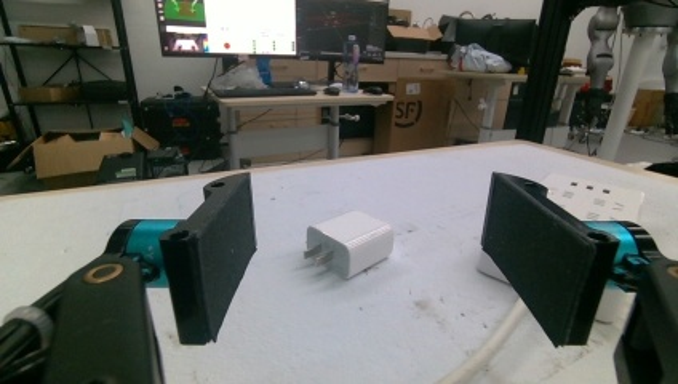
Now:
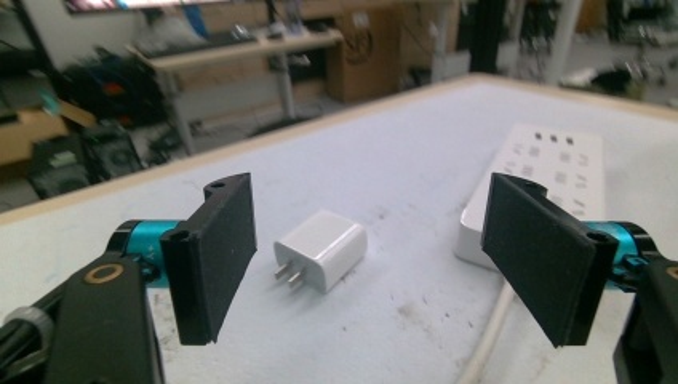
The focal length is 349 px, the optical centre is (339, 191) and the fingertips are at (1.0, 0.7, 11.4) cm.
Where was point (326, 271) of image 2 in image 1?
[352, 256]
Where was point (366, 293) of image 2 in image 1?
[386, 286]
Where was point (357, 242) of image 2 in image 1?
[386, 238]
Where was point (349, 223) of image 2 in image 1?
[380, 223]
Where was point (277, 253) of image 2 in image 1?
[308, 236]
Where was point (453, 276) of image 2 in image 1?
[473, 285]
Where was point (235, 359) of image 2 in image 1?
[257, 314]
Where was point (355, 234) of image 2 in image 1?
[385, 231]
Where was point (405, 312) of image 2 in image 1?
[421, 306]
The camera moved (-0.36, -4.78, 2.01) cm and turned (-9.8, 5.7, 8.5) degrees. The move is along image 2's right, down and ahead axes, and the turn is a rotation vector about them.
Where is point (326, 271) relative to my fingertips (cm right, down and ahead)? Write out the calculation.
Same point in image 1: (352, 256)
Lens distortion: small
Without the rotation = (352, 256) rotated by (9.8, -5.7, -8.5) degrees = (322, 196)
Shift in y = 196 - 271 = -75 px
Pixels from centre = 196 - 191 = 5 px
Depth = (focal length * move down - pixels from centre * move ahead) / shift = (349 * (-4.78) - 5 * 2.01) / (-75) = (-1668.22 - 10.05) / (-75) = -1678.27 / (-75) = 22.4 cm
Right of the camera = (x - centre x) * depth / focal length = (326 - 339) * 22.4 / 349 = -0.8 cm
Down from the camera = (y - centre y) * depth / focal length = (271 - 191) * 22.4 / 349 = 5.1 cm
From the fingertips = (right, down, depth) - fingertips = (-0.8, 5.1, 22.4) - (1.0, 0.7, 11.4) = (-1.8, 4.4, 11.0) cm
Would closing now pinch that exact spot? no
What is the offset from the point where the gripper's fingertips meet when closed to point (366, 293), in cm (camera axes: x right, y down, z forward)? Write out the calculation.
Same point in image 1: (386, 286)
Lens distortion: small
Without the rotation = (386, 286) rotated by (9.8, -5.7, -8.5) degrees = (359, 219)
Shift in y = 219 - 293 = -74 px
Pixels from centre = 219 - 191 = 28 px
Depth = (focal length * move down - pixels from centre * move ahead) / shift = (349 * (-4.78) - 28 * 2.01) / (-74) = (-1668.22 - 56.28) / (-74) = -1724.5 / (-74) = 23.3 cm
Right of the camera = (x - centre x) * depth / focal length = (366 - 339) * 23.3 / 349 = 1.8 cm
Down from the camera = (y - centre y) * depth / focal length = (293 - 191) * 23.3 / 349 = 6.8 cm
From the fingertips = (right, down, depth) - fingertips = (1.8, 6.8, 23.3) - (1.0, 0.7, 11.4) = (0.8, 6.1, 11.9) cm
Would closing now pinch that exact spot? no
